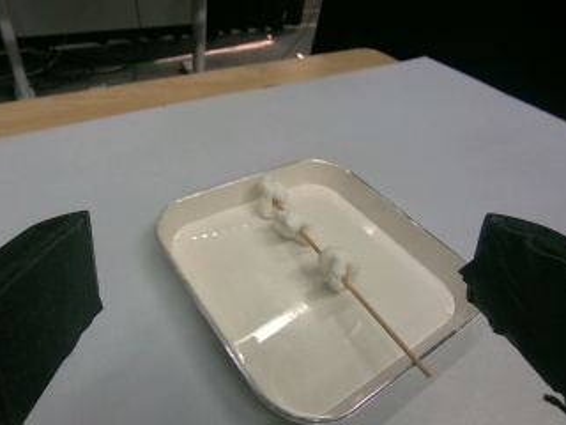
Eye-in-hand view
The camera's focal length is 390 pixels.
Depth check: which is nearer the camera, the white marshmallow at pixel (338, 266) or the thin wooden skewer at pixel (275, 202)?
The white marshmallow.
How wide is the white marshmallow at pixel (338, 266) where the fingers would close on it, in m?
Roughly 0.018 metres.
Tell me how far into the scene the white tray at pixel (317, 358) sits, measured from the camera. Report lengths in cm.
Roughly 19.0 centimetres.
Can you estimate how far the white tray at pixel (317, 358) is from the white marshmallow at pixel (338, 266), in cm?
Roughly 5.0 centimetres.
